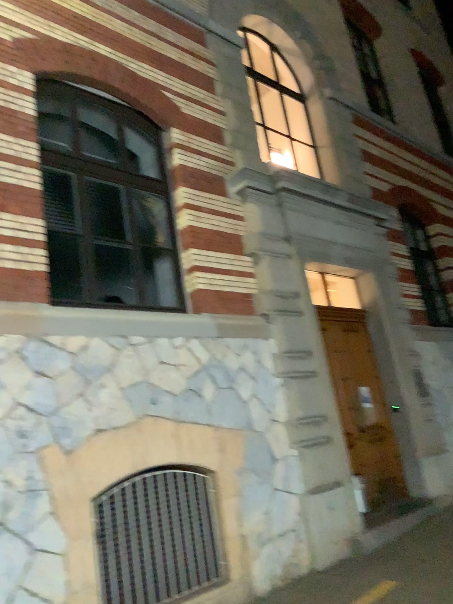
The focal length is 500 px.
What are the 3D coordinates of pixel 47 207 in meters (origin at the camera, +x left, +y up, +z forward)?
(1.60, 0.79, 4.53)

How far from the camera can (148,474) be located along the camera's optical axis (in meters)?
4.41

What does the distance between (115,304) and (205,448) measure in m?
1.61

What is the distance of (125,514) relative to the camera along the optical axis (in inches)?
165

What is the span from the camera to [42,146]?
466 cm

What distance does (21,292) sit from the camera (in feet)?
13.6

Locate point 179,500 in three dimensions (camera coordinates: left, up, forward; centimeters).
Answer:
(41, -184, 453)

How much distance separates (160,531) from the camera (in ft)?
14.1

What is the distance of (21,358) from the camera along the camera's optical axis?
3.88 metres

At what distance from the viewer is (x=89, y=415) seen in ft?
13.5

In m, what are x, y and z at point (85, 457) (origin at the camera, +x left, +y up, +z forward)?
(1.11, -1.28, 3.98)

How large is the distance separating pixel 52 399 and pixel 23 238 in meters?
1.40

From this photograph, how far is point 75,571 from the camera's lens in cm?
364

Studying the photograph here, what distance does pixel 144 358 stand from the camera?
15.3ft
